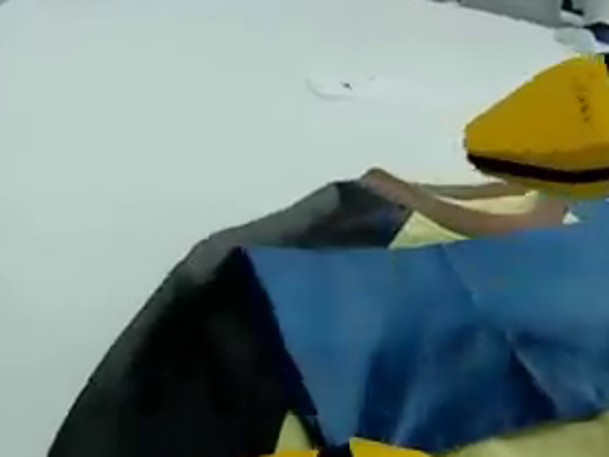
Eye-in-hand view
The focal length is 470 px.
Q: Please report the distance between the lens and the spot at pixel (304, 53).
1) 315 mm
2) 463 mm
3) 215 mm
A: 2) 463 mm
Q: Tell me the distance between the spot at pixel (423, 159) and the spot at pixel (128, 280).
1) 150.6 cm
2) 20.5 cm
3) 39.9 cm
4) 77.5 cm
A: 2) 20.5 cm
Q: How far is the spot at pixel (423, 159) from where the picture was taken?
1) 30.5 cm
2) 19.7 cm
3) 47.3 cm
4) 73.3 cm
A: 1) 30.5 cm
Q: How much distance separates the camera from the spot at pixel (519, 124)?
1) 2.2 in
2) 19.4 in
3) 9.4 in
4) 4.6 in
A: 4) 4.6 in
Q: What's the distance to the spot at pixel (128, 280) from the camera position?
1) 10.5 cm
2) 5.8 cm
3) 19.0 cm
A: 3) 19.0 cm
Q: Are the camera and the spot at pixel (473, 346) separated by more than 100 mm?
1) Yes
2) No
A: 1) Yes
